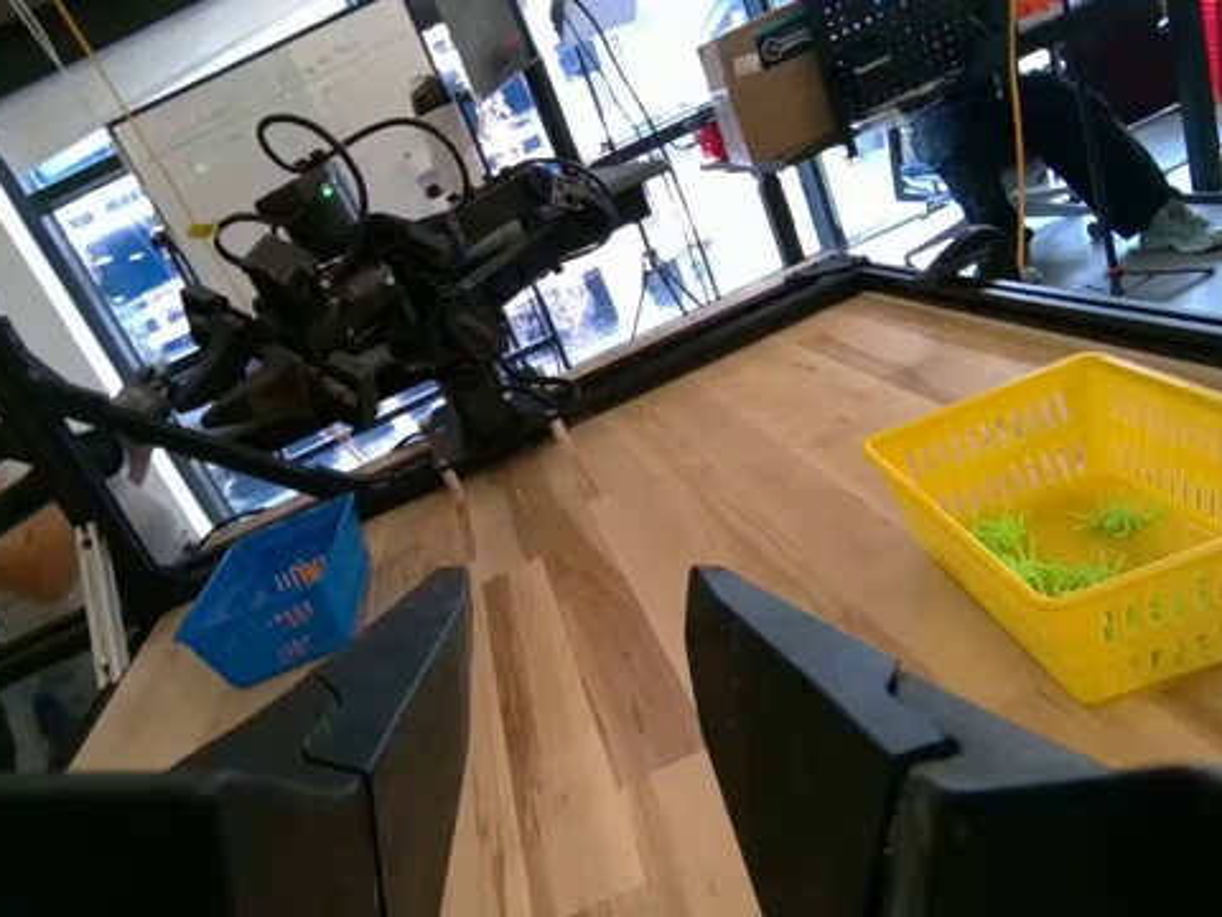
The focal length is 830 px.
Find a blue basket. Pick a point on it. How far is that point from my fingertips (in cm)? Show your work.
Where the fingertips would meet: at (595, 601), depth ≈ 10.9 cm
Blue basket: at (273, 615), depth ≈ 53.3 cm
Forward = object depth − fingertip depth = 53.3 − 10.9 = 42.4 cm
Right of the fingertips ≈ -16.7 cm
Down from the fingertips ≈ 8.1 cm
Straight-line distance = √(forward² + right² + down²) = √(42.4² + (-16.7)² + 8.1²) = 46.3 cm
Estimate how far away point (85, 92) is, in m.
3.191
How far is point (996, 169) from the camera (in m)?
2.708
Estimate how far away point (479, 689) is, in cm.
44.7
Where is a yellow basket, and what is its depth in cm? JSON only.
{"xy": [1093, 431], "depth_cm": 37.4}
